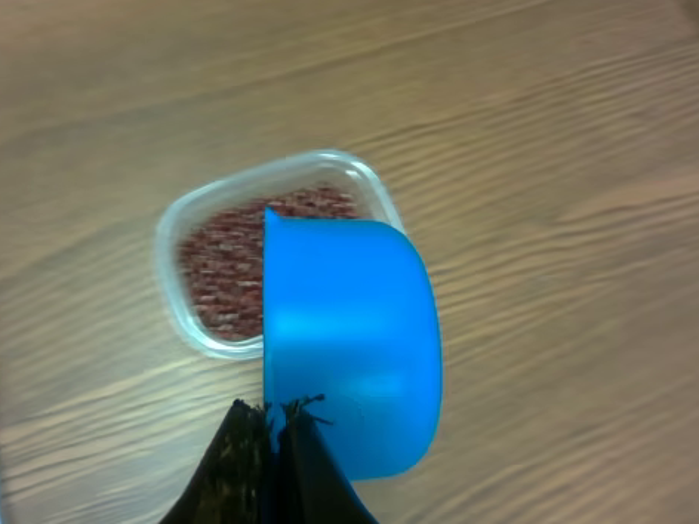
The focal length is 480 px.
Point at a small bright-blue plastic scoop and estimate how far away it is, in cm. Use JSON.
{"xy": [353, 351], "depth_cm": 11.3}
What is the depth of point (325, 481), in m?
0.063
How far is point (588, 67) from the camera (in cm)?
46.2
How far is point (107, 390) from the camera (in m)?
0.347
